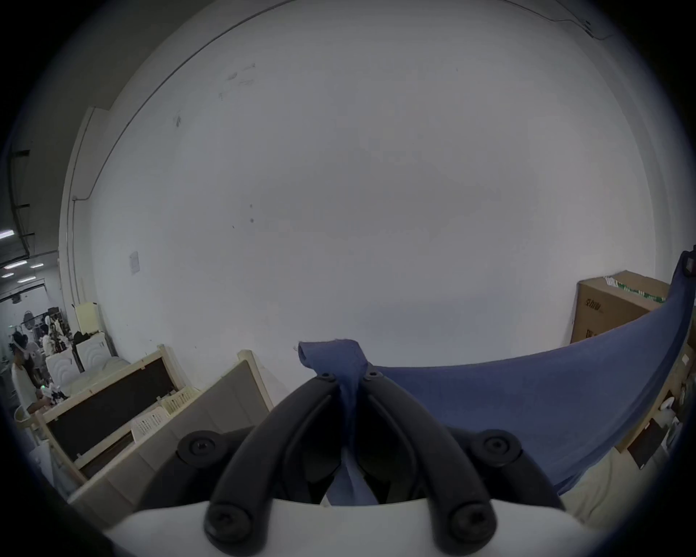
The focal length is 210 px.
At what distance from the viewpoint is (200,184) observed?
2.447 feet

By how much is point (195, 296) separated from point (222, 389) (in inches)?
19.40

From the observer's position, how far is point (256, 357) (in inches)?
33.12

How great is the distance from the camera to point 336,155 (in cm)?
62.6

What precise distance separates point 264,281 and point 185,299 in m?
0.566

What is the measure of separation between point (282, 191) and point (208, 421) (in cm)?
88.9

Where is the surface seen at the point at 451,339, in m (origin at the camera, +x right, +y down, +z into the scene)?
(0.372, 0.219, 0.667)

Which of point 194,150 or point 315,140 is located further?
point 194,150

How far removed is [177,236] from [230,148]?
534mm

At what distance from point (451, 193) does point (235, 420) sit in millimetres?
1174

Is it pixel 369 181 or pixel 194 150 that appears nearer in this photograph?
pixel 369 181

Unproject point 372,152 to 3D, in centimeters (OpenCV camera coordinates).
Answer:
(8.0, -42.5, 60.5)

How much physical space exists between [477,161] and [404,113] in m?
0.303

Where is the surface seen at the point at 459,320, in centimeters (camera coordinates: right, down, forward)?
(39.1, 14.2, 64.9)

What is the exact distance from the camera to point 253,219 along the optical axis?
723mm

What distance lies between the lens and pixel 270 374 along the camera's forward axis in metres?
0.846

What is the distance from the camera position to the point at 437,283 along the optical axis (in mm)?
643

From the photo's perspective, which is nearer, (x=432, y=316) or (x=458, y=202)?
(x=458, y=202)

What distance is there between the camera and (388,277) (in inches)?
26.44

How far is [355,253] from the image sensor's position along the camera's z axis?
2.220 ft

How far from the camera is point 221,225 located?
756mm
